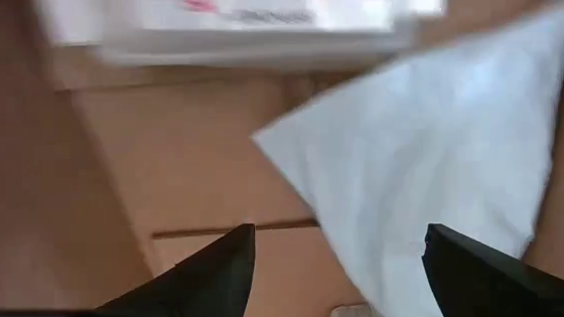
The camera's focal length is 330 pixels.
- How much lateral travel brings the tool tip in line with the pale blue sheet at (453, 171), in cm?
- 6.3cm to the right
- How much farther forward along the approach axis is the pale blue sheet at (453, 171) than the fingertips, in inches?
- around 2.5in
